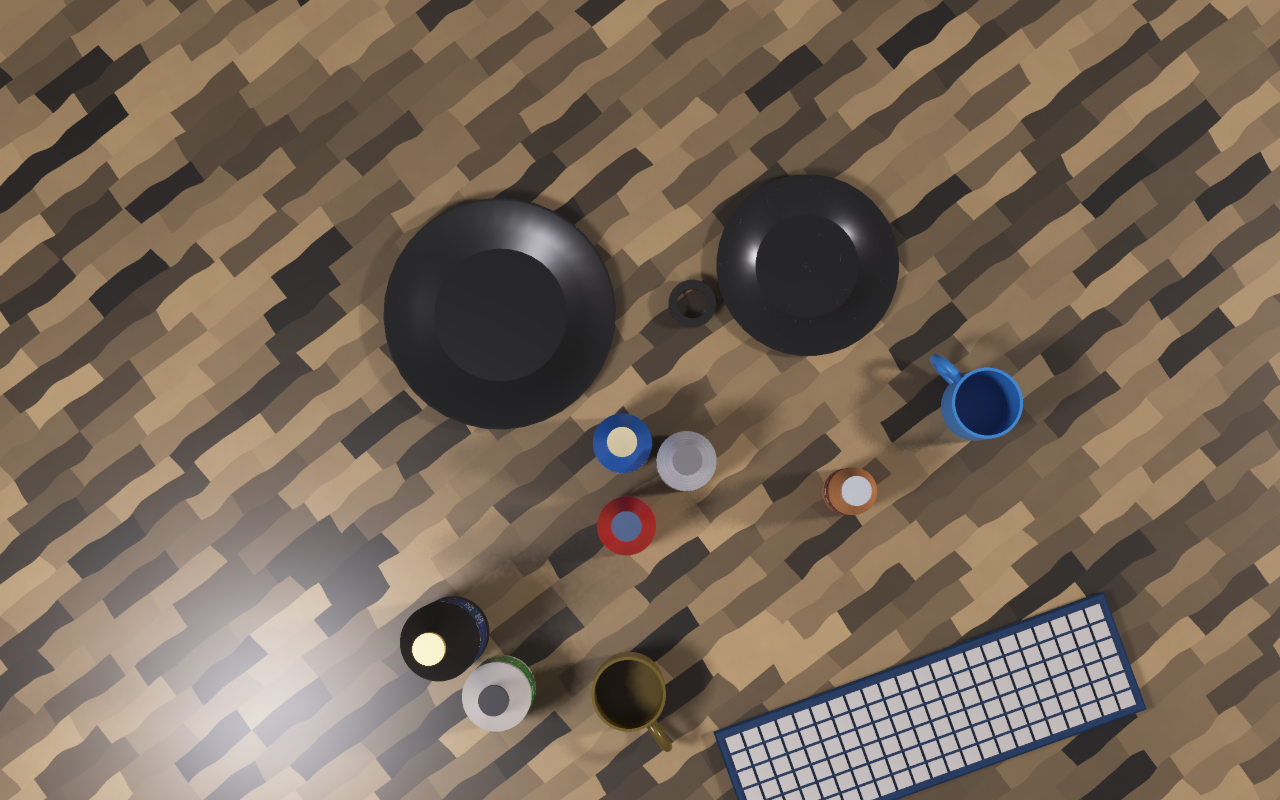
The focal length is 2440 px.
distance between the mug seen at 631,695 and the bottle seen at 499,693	0.21 m.
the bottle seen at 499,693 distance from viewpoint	2.39 m.
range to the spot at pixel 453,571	2.56 m.
